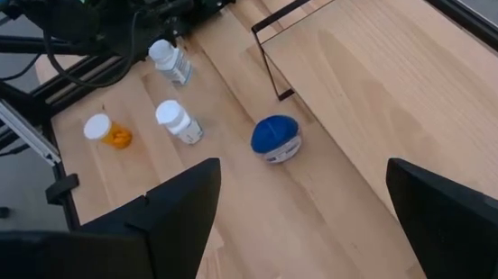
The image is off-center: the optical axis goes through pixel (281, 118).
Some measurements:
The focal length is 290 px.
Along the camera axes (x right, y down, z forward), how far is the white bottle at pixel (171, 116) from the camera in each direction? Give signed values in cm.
[-15.9, -0.3, 43.6]
